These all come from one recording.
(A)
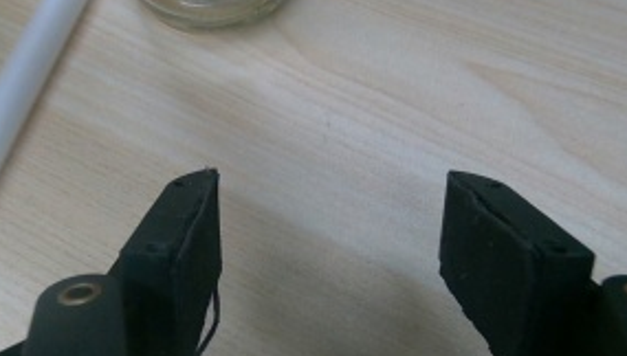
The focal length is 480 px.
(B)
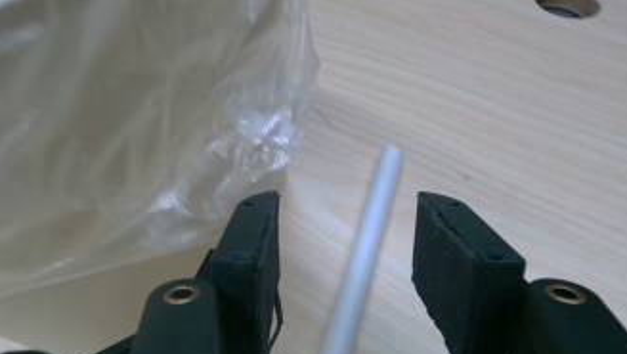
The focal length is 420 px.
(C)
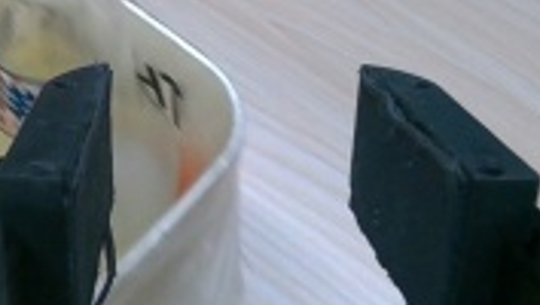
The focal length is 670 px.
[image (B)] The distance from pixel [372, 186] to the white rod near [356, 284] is 6 cm.
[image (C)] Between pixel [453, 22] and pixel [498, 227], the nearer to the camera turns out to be pixel [498, 227].
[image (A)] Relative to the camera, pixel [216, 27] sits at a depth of 15 cm.
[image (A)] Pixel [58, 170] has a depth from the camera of 13 cm.
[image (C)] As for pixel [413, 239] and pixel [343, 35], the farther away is pixel [343, 35].
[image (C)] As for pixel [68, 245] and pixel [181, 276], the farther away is pixel [181, 276].
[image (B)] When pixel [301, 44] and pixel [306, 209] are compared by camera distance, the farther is pixel [306, 209].
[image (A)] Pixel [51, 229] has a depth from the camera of 13 cm.
